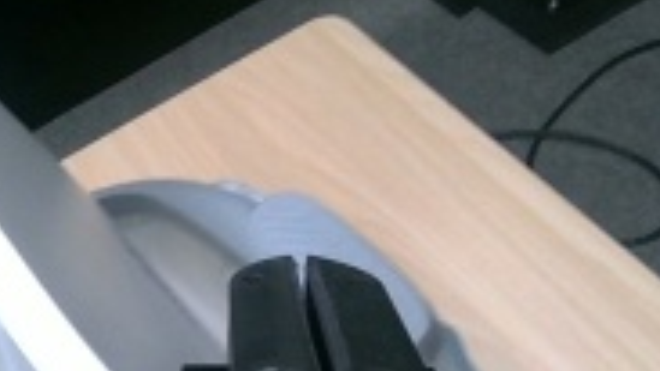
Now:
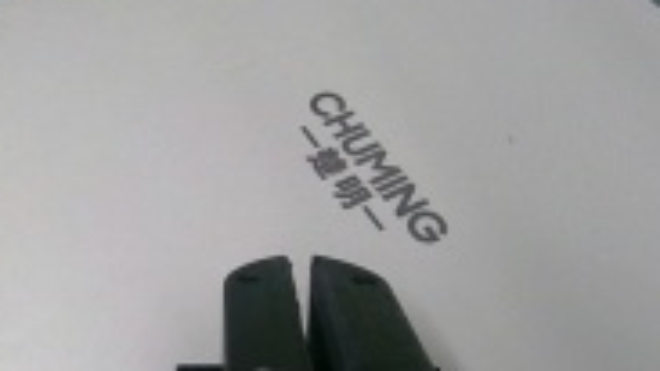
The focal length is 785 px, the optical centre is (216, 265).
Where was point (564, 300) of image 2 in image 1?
out of view
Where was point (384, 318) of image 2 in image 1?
on the gripper
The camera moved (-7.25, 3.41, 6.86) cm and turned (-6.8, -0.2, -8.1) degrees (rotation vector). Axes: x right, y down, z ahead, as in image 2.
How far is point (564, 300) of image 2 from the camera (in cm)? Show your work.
Match in image 1: out of view, so can't triangulate
Depth ≈ 11.6 cm
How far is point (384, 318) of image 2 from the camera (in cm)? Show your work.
Match in image 1: it moves with the camera, so can't triangulate
Depth ≈ 8.9 cm
